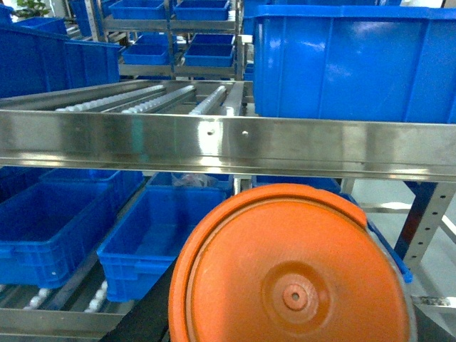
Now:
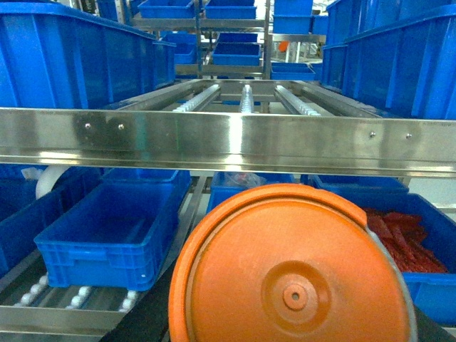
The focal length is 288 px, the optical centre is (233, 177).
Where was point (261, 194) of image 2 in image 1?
moved
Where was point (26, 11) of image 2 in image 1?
out of view
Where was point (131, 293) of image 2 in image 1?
[42, 291]
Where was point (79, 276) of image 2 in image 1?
out of view
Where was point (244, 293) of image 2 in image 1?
moved
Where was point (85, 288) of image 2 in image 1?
out of view
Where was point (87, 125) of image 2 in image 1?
out of view
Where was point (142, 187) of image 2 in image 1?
[80, 186]
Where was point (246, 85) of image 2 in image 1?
[189, 86]
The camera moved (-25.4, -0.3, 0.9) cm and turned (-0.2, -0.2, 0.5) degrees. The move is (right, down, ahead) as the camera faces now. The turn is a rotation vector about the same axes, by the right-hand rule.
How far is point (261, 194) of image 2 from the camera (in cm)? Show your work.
Match in image 1: it moved, so can't triangulate
Estimated depth ~ 7.0 cm
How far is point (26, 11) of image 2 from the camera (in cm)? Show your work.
Match in image 1: out of view, so can't triangulate
Estimated depth ~ 40.7 cm
